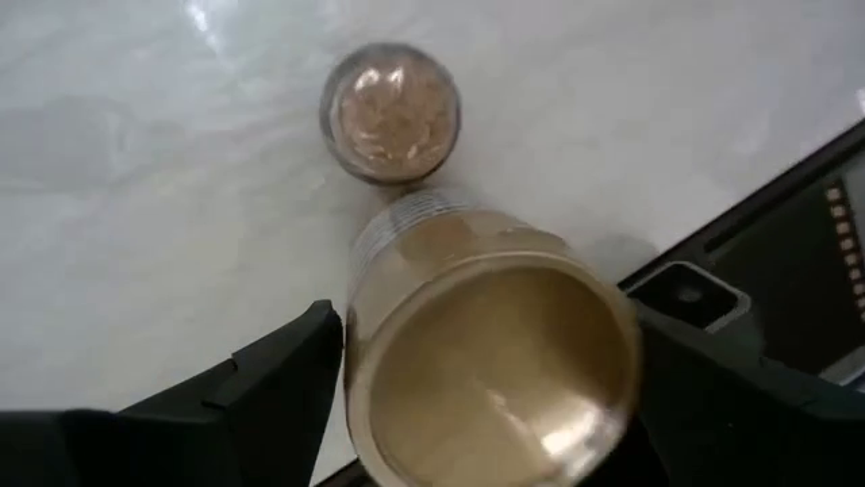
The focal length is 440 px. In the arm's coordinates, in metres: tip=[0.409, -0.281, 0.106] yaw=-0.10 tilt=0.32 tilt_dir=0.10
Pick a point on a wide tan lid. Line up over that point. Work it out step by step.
Wide tan lid: pixel (493, 359)
Where the gripper would land: (477, 324)
Error right in the image ≈ -0.004 m
Error up in the image ≈ 0.001 m
Image right, in the arm's axes = (cos(yaw), sin(yaw)) = (cos(-0.10), sin(-0.10)) = (0.995, -0.100)
Image up, in the arm's axes = (-sin(yaw), cos(yaw)) = (0.100, 0.995)
Move = error right × image right + error up × image up = -0.004 × (0.995, -0.100) + 0.001 × (0.100, 0.995) = (-0.004, 0.001) m
Goal = tip + move = (0.409, -0.281) + (-0.004, 0.001) = (0.405, -0.280) m
Length of the move = √((-0.004)² + 0.001²) = 0.004 m
Lined up to begin with (within 0.02 m)? 0.004 < 0.02, so yes
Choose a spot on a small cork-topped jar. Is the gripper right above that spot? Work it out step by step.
Small cork-topped jar: pixel (392, 111)
Where the gripper would land: (477, 324)
Error right in the image ≈ -0.016 m
Error up in the image ≈ 0.051 m
Image right, in the arm's axes = (cos(yaw), sin(yaw)) = (cos(-0.10), sin(-0.10)) = (0.995, -0.100)
Image up, in the arm's axes = (-sin(yaw), cos(yaw)) = (0.100, 0.995)
Move = error right × image right + error up × image up = -0.016 × (0.995, -0.100) + 0.051 × (0.100, 0.995) = (-0.011, 0.052) m
Goal = tip + move = (0.409, -0.281) + (-0.011, 0.052) = (0.398, -0.229) m
Length of the move = √((-0.011)² + 0.052²) = 0.053 m
Lined up (within 0.02 m)? 0.053 ≥ 0.02, so no
